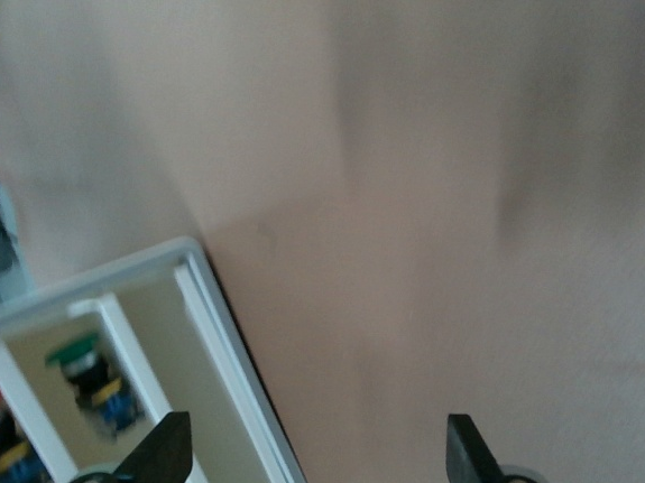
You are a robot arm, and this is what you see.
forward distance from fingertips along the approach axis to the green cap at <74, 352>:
5.8 inches
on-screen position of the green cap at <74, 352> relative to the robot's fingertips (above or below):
above
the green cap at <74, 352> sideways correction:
left 7.4 inches
